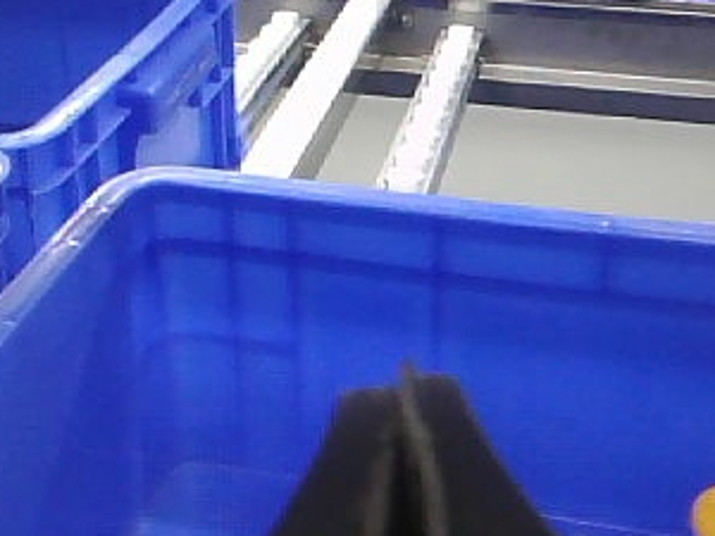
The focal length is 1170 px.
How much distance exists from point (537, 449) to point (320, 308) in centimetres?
11.7

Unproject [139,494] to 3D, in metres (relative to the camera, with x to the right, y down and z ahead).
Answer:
(-0.100, 0.103, 0.558)

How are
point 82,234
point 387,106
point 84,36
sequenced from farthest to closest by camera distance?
point 387,106 → point 84,36 → point 82,234

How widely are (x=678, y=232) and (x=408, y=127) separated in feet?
1.64

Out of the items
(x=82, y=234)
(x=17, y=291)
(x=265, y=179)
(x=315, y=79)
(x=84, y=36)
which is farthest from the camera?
(x=315, y=79)

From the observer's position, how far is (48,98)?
880 millimetres

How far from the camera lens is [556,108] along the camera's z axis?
1.14 meters

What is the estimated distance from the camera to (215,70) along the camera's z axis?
76.1cm

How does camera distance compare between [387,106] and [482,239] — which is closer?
[482,239]

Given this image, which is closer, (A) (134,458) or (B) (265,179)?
(B) (265,179)

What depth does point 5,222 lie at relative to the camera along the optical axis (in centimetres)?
52.4

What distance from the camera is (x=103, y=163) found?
2.007ft

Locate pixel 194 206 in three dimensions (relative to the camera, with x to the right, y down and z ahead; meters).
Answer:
(-0.071, -0.027, 0.511)

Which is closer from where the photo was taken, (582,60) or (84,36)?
(84,36)

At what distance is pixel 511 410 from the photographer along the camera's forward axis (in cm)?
52.9

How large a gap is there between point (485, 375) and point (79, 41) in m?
0.47

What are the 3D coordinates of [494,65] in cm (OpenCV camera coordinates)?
(13.6, -20.0, 114.7)

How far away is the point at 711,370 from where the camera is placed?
1.625 feet

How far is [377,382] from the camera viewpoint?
537mm

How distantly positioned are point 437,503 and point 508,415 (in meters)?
0.45

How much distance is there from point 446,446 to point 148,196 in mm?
423

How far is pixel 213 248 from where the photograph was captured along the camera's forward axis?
520 mm

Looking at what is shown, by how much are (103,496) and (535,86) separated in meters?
0.73
